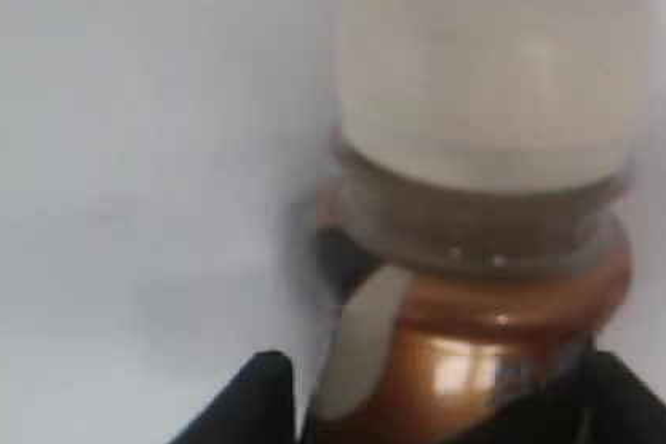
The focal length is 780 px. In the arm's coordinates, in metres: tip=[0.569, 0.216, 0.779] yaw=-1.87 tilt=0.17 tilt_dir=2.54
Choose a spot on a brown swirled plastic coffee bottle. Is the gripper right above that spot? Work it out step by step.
Brown swirled plastic coffee bottle: pixel (476, 261)
Where the gripper would land: (438, 340)
Error right in the image: about 0.006 m
Error up in the image: about 0.035 m
Image right, in the arm's axes = (cos(yaw), sin(yaw)) = (cos(-1.87), sin(-1.87)) = (-0.295, -0.956)
Image up, in the arm's axes = (-sin(yaw), cos(yaw)) = (0.956, -0.295)
Move = error right * image right + error up * image up = 0.006 * (-0.295, -0.956) + 0.035 * (0.956, -0.295) = (0.032, -0.016) m
Target = tip + move = (0.569, 0.216) + (0.032, -0.016) = (0.601, 0.200) m
Distance to move = sqrt(0.032^2 + (-0.016)^2) = 0.036 m
Lined up (within 0.02 m)? 0.036 >= 0.02, so no
